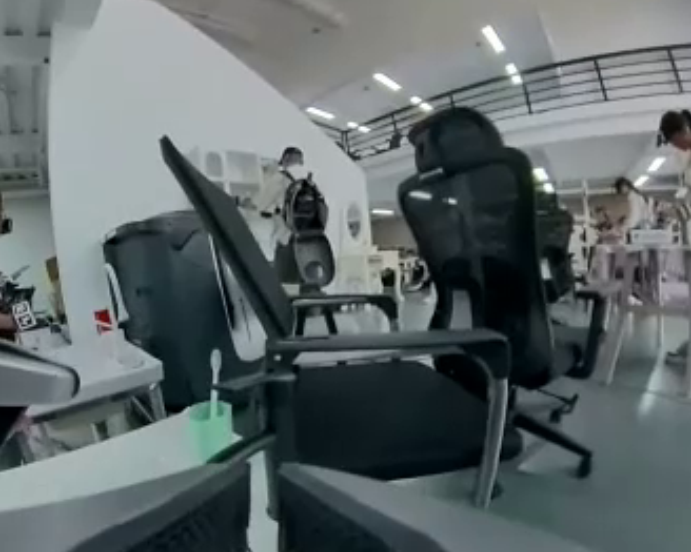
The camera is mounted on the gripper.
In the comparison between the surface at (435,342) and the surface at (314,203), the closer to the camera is the surface at (435,342).
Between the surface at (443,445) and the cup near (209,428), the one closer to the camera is the cup near (209,428).
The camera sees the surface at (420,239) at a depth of 1098 mm.
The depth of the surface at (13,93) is 1581 mm.
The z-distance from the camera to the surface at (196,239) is 1329 mm.
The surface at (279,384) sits 303 mm from the camera.
